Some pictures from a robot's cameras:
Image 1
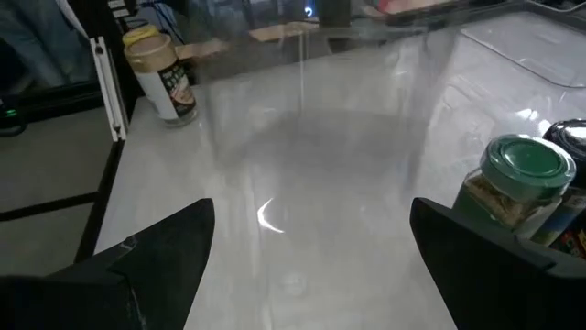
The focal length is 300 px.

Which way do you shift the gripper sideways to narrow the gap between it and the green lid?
Right.

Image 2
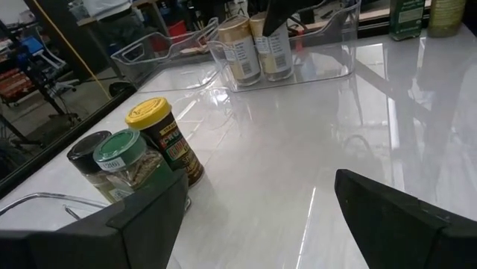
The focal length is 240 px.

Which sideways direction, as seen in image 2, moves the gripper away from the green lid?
Right.

